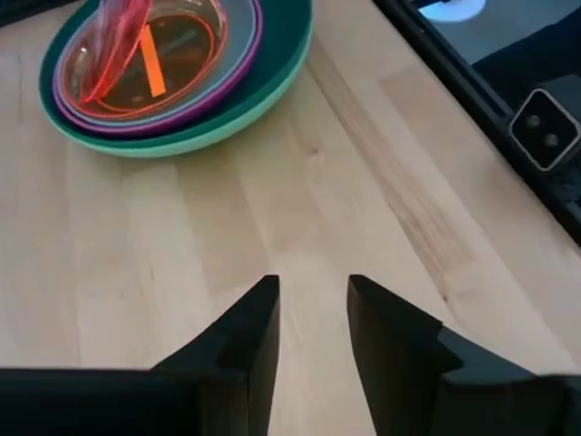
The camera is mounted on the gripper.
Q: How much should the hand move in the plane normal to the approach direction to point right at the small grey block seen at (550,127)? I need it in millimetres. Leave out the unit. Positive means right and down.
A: (164, -27)
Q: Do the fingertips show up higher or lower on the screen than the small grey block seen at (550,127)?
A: lower
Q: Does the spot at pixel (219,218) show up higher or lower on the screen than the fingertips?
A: higher
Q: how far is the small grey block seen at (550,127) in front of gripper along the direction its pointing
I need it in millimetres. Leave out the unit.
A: 157
